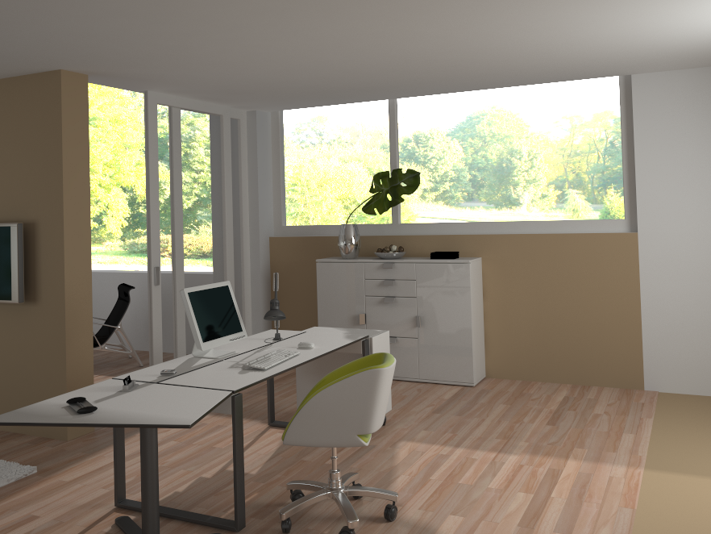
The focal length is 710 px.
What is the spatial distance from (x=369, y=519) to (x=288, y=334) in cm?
167

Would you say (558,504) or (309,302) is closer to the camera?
(558,504)

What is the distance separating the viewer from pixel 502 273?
21.2 feet

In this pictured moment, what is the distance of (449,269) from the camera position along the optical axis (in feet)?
20.6

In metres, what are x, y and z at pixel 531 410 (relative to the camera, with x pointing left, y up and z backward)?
(-1.33, -1.08, -5.55)

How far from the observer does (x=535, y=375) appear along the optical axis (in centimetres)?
643

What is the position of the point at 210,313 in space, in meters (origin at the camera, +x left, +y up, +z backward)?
(0.88, -0.28, -4.38)

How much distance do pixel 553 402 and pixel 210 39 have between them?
12.4ft

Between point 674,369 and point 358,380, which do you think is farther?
point 674,369

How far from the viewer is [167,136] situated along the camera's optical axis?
20.1 feet

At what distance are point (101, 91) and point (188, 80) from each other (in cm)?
984

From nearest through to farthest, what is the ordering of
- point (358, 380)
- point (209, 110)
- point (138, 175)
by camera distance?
1. point (358, 380)
2. point (209, 110)
3. point (138, 175)

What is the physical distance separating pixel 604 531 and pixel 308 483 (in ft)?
4.79

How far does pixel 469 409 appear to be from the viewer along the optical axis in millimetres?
5638

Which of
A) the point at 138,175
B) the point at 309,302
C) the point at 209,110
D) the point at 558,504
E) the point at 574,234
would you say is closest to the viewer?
the point at 558,504

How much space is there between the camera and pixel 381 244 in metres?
6.95

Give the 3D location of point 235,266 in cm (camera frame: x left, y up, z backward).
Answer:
(121, 1, -721)

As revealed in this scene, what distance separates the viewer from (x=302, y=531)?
3633 mm

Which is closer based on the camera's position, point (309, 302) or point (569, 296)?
point (569, 296)

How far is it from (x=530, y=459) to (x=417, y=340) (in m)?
2.08

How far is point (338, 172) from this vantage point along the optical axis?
7.21 meters

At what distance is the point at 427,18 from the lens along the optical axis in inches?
153

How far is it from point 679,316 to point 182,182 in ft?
14.4
